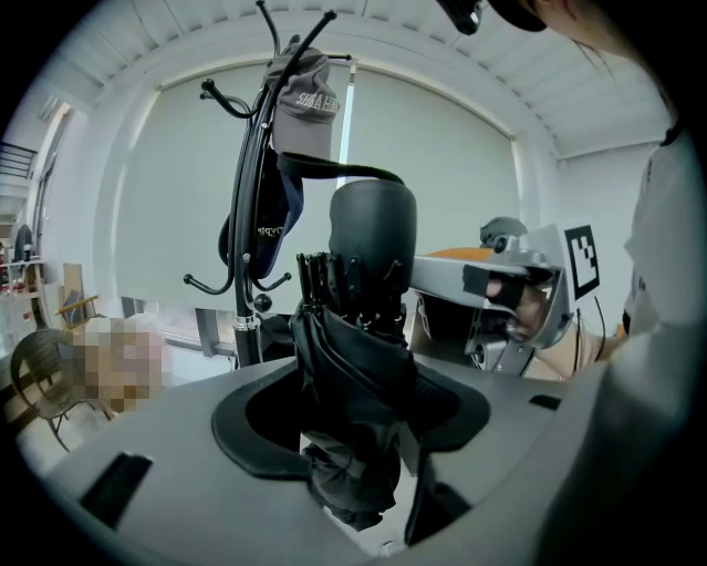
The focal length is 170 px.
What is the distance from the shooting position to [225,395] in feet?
0.18

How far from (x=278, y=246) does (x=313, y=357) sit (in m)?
0.25

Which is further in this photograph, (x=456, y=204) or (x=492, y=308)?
(x=456, y=204)

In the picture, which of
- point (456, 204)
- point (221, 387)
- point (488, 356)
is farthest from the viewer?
point (456, 204)

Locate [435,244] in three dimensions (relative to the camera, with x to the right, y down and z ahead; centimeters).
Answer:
(53.6, -25.2, 101.1)

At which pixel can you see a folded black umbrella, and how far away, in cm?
[351,382], 8.5 cm

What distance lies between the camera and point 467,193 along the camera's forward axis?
1.02 m

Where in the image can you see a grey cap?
(300, 93)

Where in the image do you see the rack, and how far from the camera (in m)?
(249,208), 0.237 m

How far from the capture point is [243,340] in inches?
10.72

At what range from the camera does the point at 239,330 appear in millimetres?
268

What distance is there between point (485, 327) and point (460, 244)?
117.6cm

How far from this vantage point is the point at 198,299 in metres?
0.77

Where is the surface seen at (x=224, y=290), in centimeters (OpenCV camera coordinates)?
(-23.9, 1.5, 26.3)

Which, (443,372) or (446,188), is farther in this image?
(446,188)

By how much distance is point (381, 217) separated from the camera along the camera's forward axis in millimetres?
86

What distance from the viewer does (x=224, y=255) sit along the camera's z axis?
0.865ft

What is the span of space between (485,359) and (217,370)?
1.28 metres

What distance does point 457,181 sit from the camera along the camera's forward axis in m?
0.99

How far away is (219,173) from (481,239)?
136.9 centimetres
